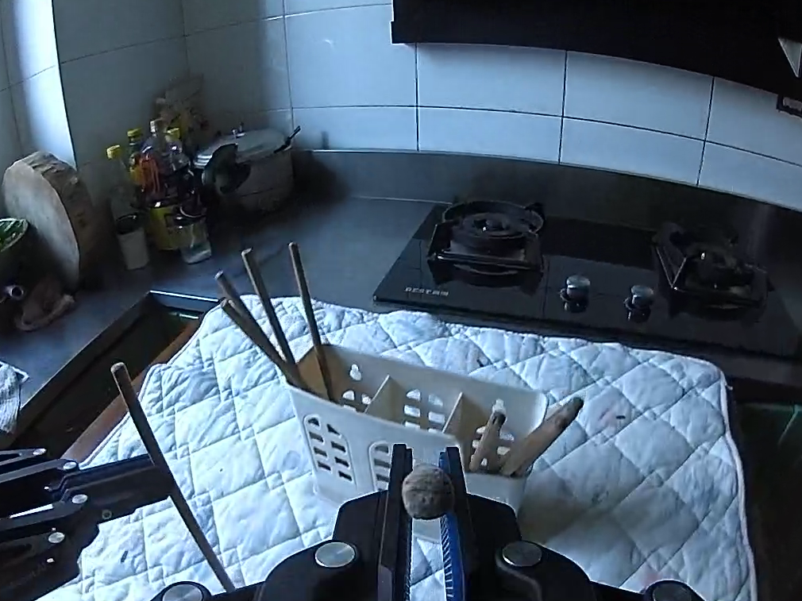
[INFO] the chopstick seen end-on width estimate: 1 cm
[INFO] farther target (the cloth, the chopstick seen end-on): The cloth
